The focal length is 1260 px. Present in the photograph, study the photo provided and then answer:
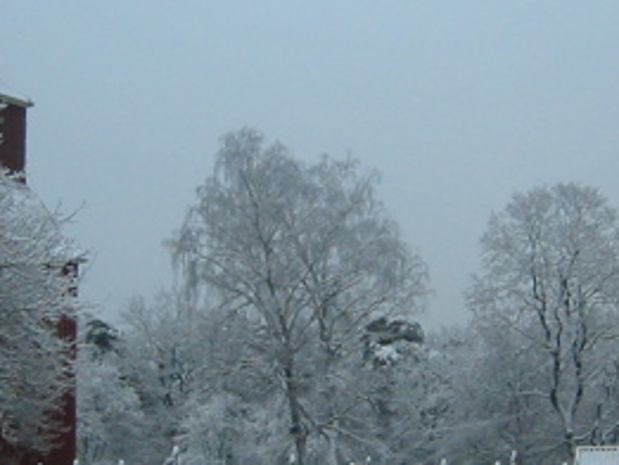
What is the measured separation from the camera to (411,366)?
5417cm

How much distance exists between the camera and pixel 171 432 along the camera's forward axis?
57574 millimetres

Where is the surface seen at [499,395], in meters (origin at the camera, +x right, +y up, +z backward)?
(6.78, -5.81, -44.61)

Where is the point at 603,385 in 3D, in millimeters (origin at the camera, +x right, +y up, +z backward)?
(10279, -5349, -43449)

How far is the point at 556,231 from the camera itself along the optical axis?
4315 centimetres

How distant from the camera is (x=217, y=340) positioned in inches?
1600

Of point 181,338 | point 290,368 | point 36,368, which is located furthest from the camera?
point 181,338

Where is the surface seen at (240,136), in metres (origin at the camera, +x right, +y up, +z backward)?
(-2.16, 3.03, -40.13)

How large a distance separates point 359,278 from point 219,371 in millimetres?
5462

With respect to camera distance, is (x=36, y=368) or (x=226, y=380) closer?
(x=36, y=368)

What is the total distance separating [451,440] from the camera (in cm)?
4487

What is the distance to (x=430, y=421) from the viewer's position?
5635 centimetres

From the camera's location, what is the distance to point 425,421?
5633 centimetres

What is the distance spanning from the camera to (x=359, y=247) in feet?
131

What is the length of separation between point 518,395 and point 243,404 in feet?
31.1

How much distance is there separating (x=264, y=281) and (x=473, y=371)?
399 inches

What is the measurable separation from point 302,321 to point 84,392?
63.7ft

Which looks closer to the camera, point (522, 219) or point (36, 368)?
point (36, 368)

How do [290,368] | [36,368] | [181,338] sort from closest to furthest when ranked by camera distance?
[36,368], [290,368], [181,338]

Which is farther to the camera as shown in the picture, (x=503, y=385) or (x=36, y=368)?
(x=503, y=385)

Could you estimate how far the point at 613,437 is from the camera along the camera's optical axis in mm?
44380

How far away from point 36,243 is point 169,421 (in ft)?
116

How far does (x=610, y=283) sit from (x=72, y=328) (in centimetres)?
1818
